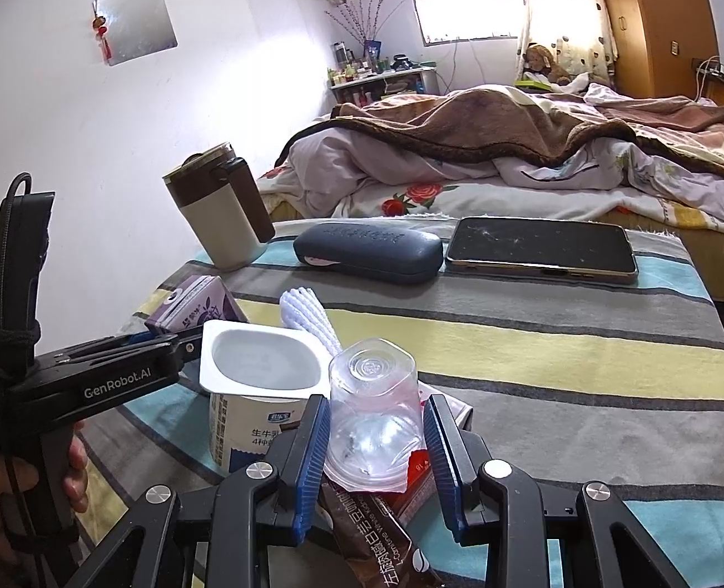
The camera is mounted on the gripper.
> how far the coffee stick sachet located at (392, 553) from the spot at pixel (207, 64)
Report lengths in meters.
Roughly 1.886 meters
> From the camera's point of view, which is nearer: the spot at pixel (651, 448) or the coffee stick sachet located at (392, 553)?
The coffee stick sachet located at (392, 553)
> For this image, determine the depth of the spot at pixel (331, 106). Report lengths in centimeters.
Roughly 227.7 centimeters
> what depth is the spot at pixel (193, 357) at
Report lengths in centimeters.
Roughly 16.5 centimeters
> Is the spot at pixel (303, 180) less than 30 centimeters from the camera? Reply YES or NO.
NO
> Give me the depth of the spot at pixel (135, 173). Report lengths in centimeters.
Roughly 109.3 centimeters
